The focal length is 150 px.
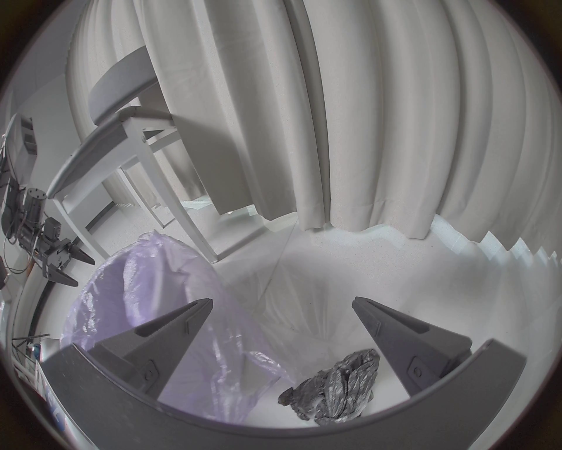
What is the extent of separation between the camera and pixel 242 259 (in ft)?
1.414

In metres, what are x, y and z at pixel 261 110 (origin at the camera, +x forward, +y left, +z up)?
(0.281, 0.041, 0.250)

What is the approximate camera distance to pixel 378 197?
30.8 centimetres

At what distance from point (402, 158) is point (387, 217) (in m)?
0.157

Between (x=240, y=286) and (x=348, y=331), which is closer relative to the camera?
(x=348, y=331)

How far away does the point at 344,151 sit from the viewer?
0.257 m

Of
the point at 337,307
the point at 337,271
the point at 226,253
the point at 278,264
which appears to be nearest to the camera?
the point at 337,307

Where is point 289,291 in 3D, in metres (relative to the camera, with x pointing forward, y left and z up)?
(0.331, -0.020, -0.151)

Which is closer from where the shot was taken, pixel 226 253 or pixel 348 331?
pixel 348 331

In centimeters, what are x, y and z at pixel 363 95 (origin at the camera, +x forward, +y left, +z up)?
(17.2, -13.2, 20.3)

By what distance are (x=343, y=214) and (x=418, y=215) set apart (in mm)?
175

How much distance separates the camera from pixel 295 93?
19.6 cm

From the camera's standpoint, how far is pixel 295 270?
0.366 m

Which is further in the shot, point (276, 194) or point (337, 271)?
point (276, 194)

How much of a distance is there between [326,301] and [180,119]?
2.048 ft

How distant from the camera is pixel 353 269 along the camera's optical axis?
328 mm

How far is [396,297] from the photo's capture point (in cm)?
24.9

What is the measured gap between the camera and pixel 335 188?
0.327 m

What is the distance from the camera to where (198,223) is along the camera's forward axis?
63.9 centimetres

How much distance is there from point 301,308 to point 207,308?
26.0 centimetres

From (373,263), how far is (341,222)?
0.129 metres

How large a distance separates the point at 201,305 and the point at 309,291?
28.3cm

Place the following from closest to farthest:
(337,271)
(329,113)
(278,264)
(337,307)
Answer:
(329,113) → (337,307) → (337,271) → (278,264)
